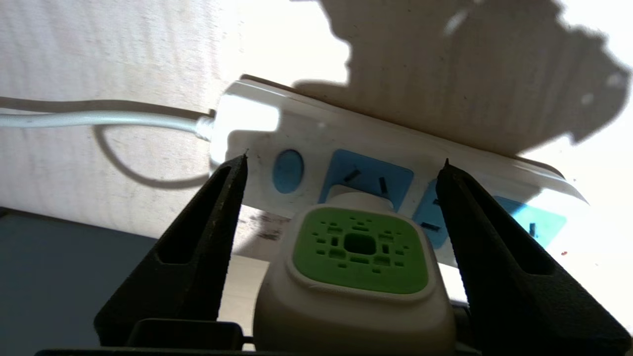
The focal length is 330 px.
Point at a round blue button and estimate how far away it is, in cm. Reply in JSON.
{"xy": [289, 162], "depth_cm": 14.7}
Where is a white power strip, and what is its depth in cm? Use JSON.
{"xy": [317, 146], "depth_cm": 14.1}
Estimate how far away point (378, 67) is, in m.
0.147
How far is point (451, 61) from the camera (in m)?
0.141
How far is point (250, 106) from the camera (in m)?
0.139
